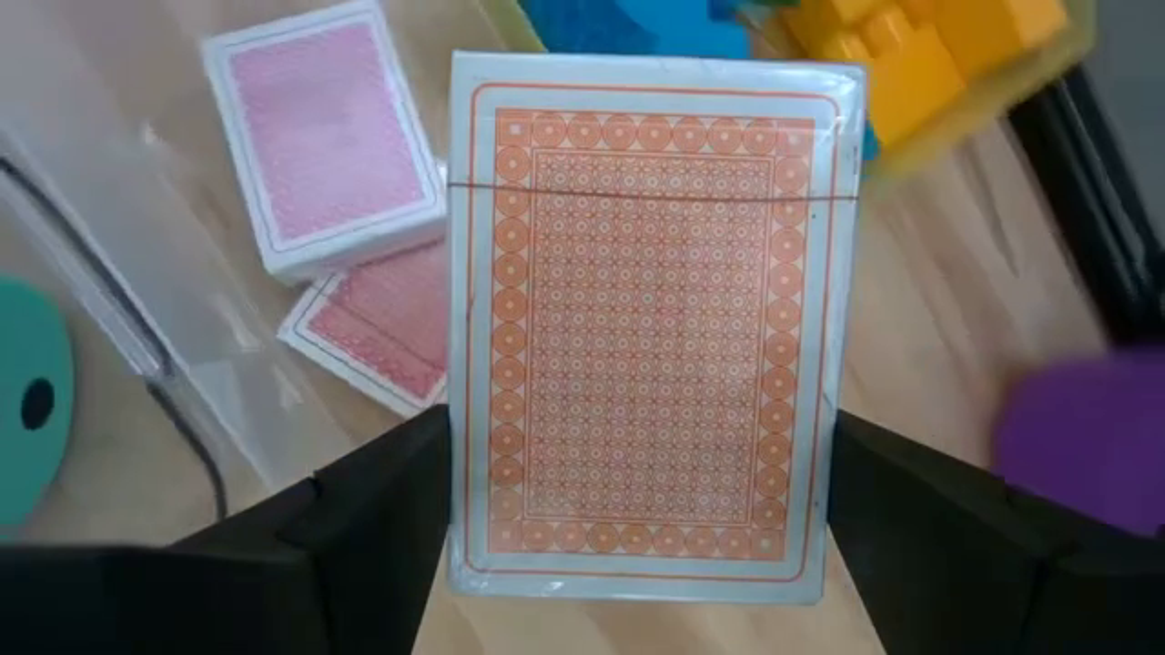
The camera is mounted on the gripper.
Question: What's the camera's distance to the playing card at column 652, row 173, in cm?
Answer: I'd say 9.4cm.

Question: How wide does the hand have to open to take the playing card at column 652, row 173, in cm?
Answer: That'd be about 6.4cm.

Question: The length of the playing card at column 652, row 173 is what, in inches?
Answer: It's about 3.5in long.

